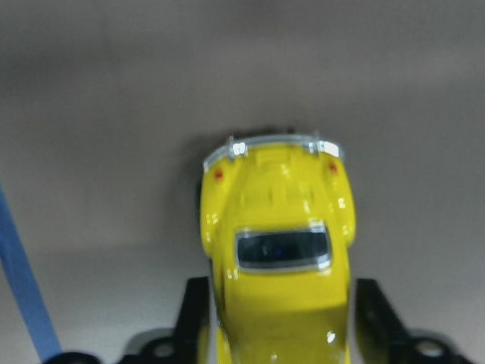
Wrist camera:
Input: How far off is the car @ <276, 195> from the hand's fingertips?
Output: 5.0 centimeters.
